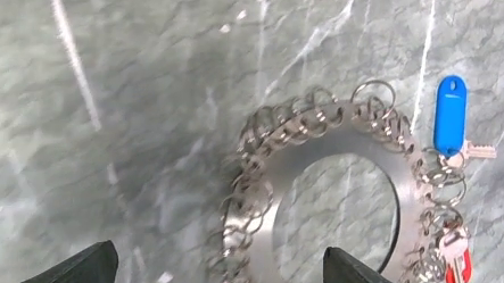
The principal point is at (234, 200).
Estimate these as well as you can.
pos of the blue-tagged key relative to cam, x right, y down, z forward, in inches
5.1, -1.9, 10.5

